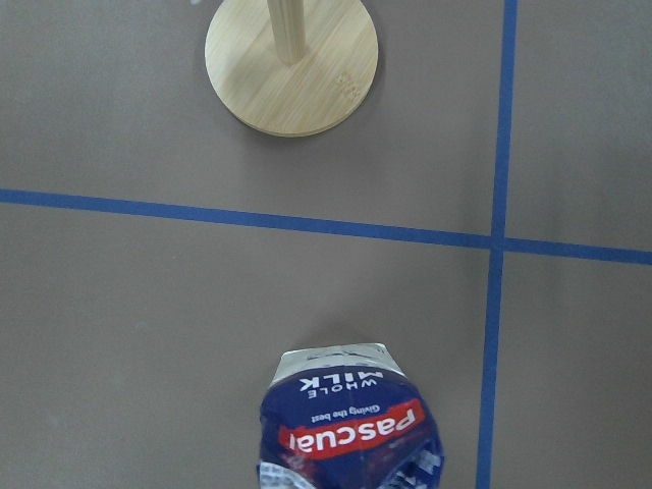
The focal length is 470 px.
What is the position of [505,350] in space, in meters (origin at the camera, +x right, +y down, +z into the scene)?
(0.129, 0.075, 0.339)

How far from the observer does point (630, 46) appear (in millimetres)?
360

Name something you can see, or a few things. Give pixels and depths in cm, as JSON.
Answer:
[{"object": "milk", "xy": [345, 428], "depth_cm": 17.7}]

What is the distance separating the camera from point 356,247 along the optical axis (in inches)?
13.55

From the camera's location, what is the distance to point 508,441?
0.333 metres

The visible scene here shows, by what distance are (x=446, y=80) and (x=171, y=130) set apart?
8.23 inches

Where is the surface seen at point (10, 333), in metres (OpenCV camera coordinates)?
(-0.224, 0.062, 0.335)

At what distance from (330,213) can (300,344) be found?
0.097 meters

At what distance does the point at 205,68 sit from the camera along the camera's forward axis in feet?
1.167

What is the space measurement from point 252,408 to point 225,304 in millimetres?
75

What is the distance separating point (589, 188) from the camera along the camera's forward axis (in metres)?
0.350

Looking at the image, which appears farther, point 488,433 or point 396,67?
point 396,67

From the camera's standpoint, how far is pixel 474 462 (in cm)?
33.2

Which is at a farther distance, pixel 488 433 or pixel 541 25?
pixel 541 25

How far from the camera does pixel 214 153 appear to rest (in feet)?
1.146

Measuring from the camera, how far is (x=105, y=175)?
1.138ft

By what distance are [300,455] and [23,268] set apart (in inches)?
11.00
